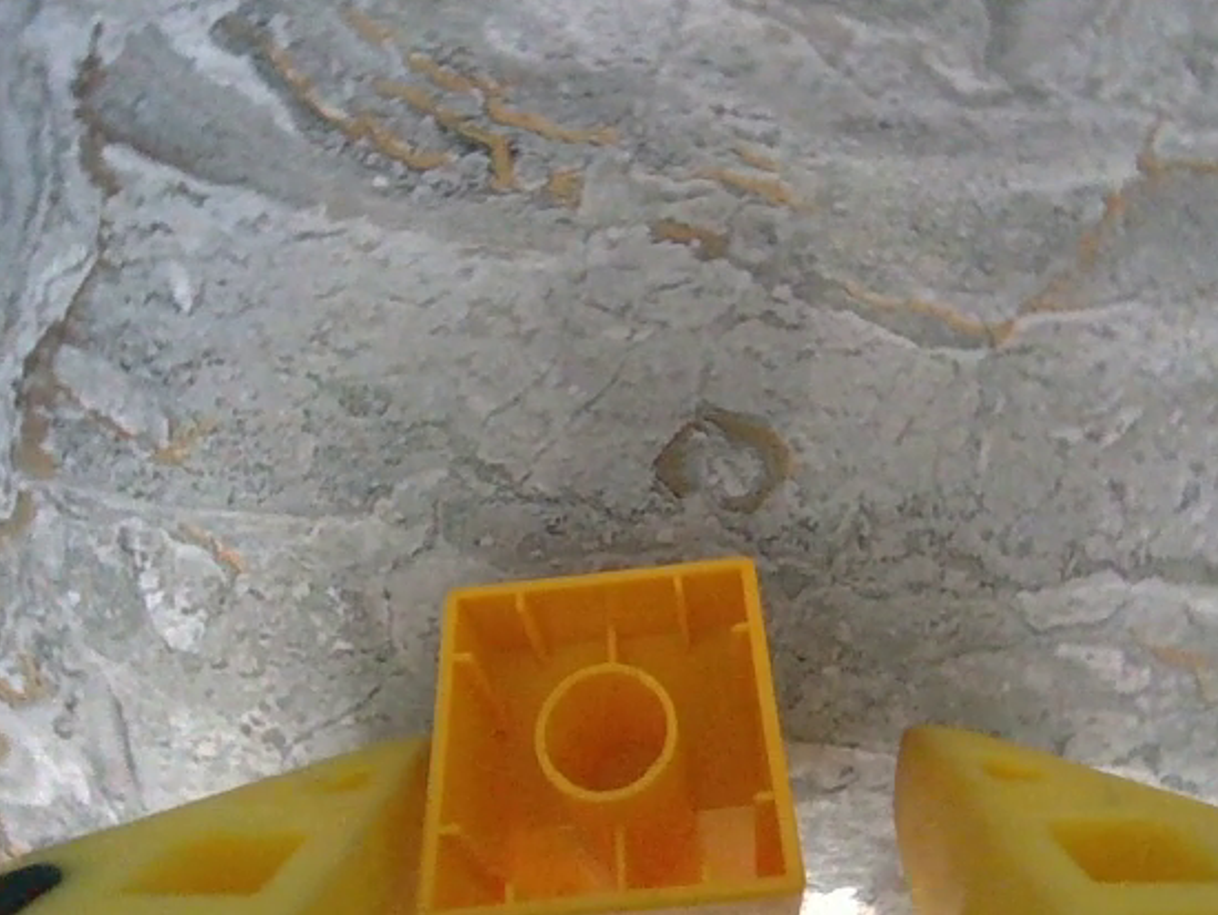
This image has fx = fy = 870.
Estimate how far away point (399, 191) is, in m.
0.091
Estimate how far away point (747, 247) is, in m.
0.092
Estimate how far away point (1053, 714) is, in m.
0.099
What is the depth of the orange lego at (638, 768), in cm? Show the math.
Physical span ≈ 3.2 cm
Edge pixels: (431, 789), (783, 754)
Apparent span = √((783 − 431)² + (789 − 754)²) = 354 px
Distance from the camera = focal length × physical span ÷ apparent span = 870 × 3.2 ÷ 354 = 7.9 cm
